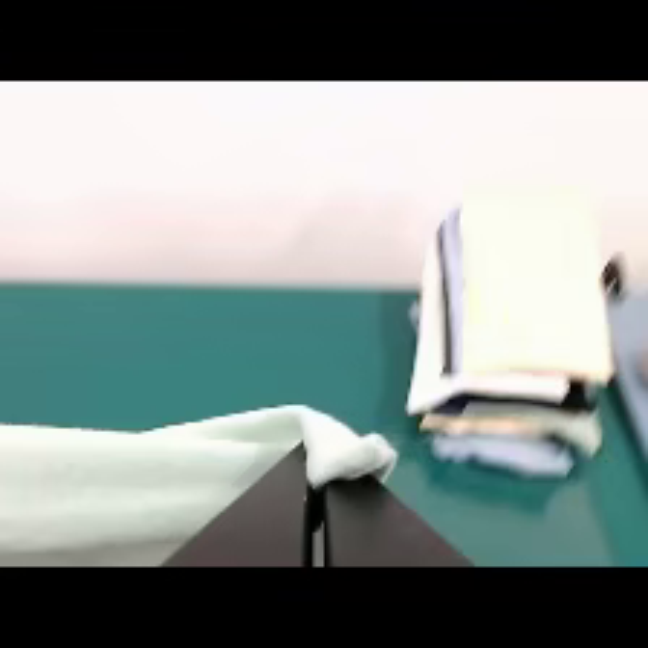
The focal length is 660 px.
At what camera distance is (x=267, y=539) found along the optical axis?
0.112 metres

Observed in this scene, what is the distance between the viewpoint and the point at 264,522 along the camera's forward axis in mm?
118

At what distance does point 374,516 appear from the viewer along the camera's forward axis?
12.2 cm

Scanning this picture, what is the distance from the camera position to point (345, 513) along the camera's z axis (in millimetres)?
126

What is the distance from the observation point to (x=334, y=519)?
0.406 ft

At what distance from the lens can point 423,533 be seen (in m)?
0.118

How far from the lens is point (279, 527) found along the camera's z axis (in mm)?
116

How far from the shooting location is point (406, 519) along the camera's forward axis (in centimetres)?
12.1

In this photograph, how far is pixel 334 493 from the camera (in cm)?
13.6
